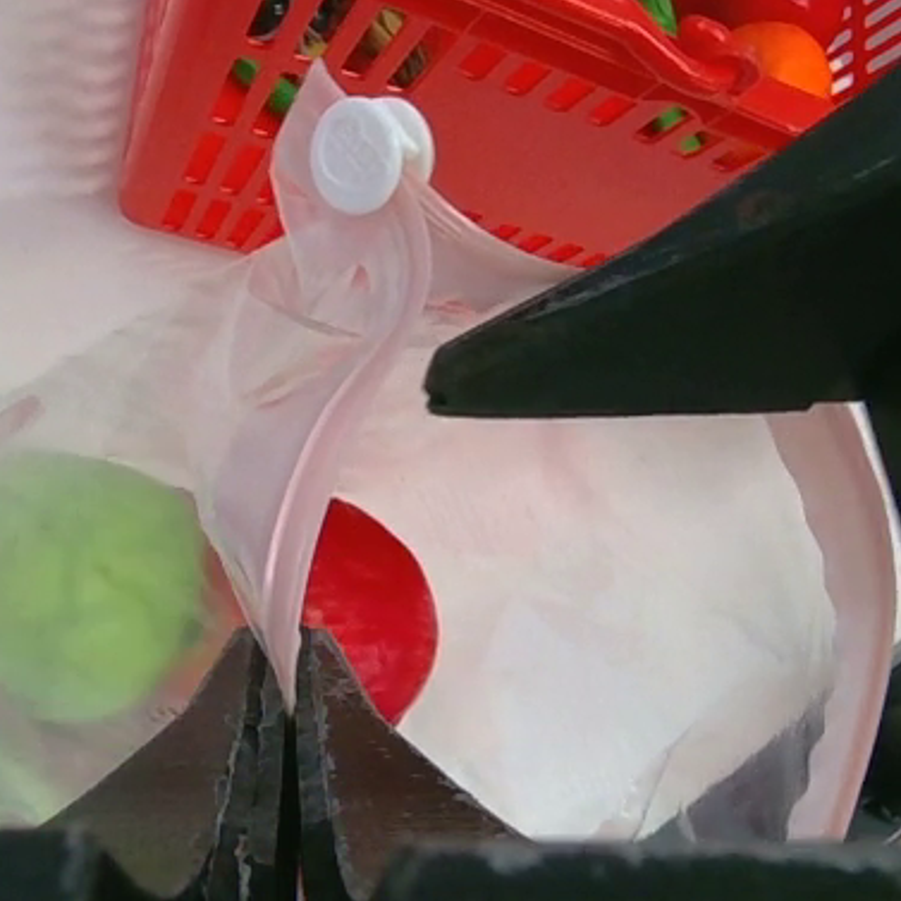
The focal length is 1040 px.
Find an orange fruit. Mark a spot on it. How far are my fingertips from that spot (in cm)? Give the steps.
Where the fingertips would meet: at (293, 652), depth ≈ 14.9 cm
Orange fruit: at (806, 58), depth ≈ 54.5 cm
Ahead = object depth - fingertip depth = 54.5 - 14.9 = 39.6 cm
Right of the fingertips ≈ 26.8 cm
Down from the fingertips ≈ -26.5 cm
Straight-line distance = √(ahead² + right² + down²) = √(39.6² + 26.8² + (-26.5)²) = 54.7 cm
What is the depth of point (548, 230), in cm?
40.5
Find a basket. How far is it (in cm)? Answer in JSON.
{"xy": [517, 46], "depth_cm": 27.3}
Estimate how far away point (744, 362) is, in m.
0.170
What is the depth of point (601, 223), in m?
0.393
